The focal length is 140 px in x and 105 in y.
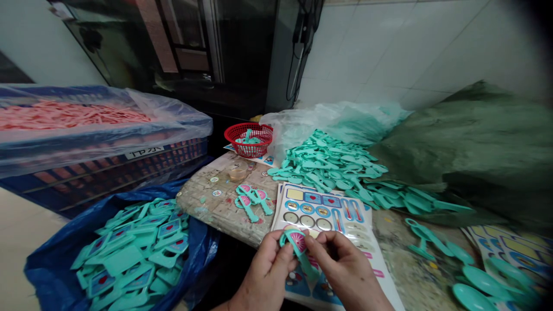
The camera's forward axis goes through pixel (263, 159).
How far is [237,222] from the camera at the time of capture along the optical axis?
0.323m

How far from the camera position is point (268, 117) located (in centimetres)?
46.9

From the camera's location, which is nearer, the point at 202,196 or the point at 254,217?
the point at 254,217

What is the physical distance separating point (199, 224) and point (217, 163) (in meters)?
0.258

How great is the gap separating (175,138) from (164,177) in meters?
0.279

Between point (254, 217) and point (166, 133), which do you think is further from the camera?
point (166, 133)

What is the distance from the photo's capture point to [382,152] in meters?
0.516

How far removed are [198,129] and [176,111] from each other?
0.207m

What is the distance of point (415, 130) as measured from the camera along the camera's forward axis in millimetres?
517

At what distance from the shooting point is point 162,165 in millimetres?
644

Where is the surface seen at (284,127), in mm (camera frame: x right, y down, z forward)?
(69, -139, 448)

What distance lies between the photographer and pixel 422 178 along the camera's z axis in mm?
362

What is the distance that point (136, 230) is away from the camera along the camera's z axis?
0.333m

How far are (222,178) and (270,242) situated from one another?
0.974ft

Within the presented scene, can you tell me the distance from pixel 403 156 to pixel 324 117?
305 mm

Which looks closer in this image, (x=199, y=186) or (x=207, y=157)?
(x=199, y=186)

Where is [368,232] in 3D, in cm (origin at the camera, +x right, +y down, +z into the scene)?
(23.6, 21.9, 30.4)

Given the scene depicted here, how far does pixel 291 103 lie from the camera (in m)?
1.047

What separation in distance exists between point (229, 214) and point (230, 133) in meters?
0.364

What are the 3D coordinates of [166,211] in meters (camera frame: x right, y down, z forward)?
(-0.299, 0.213, 0.413)

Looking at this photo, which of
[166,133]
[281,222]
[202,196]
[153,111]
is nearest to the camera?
[281,222]

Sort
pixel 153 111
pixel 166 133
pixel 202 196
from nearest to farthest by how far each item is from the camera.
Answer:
pixel 202 196, pixel 166 133, pixel 153 111

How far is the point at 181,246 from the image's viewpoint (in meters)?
0.335
